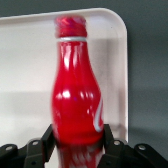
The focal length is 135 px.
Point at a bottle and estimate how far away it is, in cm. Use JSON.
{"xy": [76, 101], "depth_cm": 11.6}
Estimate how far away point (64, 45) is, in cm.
11.8
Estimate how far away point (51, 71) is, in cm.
19.5
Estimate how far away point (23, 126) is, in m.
0.201
